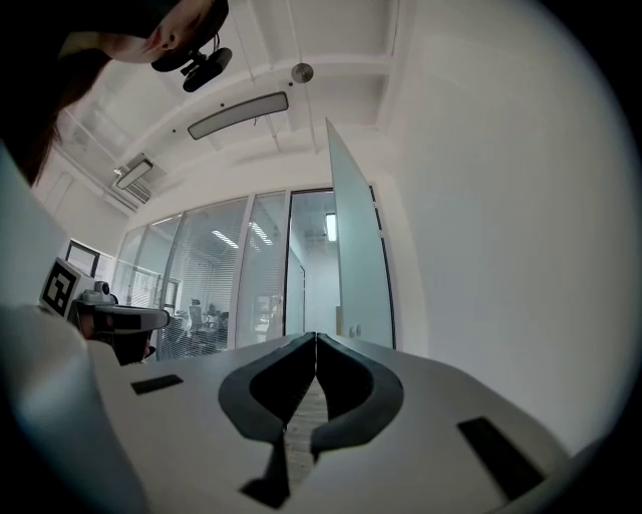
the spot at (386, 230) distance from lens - 4.3 feet
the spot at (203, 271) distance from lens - 4.5 feet
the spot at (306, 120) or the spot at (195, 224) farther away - the spot at (306, 120)
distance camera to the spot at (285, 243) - 4.5 feet
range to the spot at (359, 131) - 6.3 feet
